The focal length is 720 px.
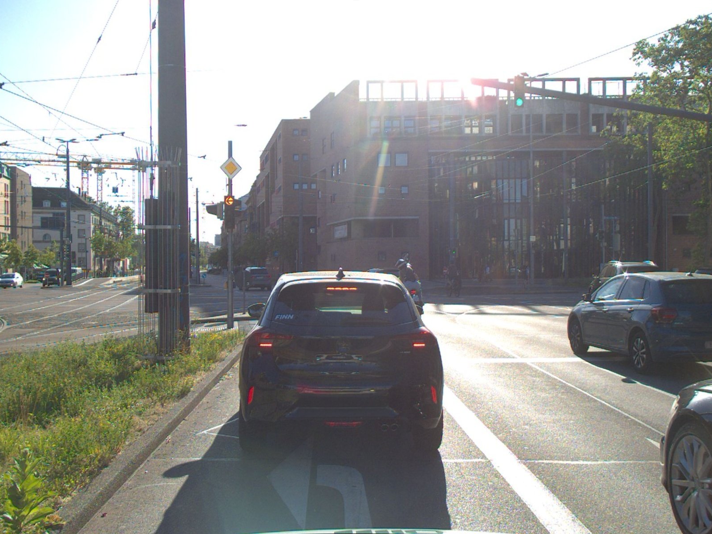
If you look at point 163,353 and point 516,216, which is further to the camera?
point 516,216

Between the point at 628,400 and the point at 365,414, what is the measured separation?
14.5 ft

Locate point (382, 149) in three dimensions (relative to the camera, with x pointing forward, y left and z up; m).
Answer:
(75.05, -2.74, 11.70)

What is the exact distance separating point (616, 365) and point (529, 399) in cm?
368

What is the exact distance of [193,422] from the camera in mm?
7020

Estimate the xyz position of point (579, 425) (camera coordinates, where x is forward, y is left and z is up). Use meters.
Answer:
(6.96, -2.16, -1.46)

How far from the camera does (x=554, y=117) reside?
79516mm

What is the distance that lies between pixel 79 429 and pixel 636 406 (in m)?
5.97

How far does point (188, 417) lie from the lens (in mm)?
7252

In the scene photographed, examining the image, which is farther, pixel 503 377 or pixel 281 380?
pixel 503 377

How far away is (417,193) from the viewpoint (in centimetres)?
7486

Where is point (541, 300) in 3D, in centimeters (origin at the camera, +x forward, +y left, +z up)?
(3202, -826, -143)

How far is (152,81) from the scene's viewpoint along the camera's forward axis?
35.1 feet

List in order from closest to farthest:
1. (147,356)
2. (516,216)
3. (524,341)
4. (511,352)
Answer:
(147,356)
(511,352)
(524,341)
(516,216)

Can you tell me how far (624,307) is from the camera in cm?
1122

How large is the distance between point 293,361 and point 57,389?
3813 mm

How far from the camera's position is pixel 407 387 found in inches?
220

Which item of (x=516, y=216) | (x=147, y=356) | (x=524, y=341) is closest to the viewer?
(x=147, y=356)

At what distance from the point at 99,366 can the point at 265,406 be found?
5.44 meters

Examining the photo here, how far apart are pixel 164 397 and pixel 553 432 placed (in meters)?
4.10

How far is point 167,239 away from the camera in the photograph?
1051cm

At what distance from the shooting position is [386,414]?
5.46 meters

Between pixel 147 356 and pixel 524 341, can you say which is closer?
pixel 147 356
